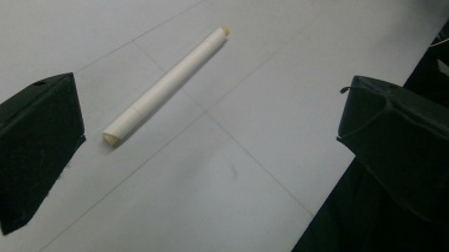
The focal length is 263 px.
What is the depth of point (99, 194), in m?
0.167
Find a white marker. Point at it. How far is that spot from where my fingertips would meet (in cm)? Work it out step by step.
Where the fingertips would meet: pixel (204, 96), depth ~ 10.8 cm
White marker: pixel (164, 87), depth ~ 20.5 cm
Forward = object depth - fingertip depth = 20.5 - 10.8 = 9.7 cm
Right of the fingertips ~ -2.7 cm
Down from the fingertips ~ -1.1 cm
Straight-line distance = sqrt(forward**2 + right**2 + down**2) = sqrt(9.7**2 + (-2.7)**2 + (-1.1)**2) = 10.1 cm
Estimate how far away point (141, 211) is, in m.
0.167
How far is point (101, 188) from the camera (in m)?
0.170
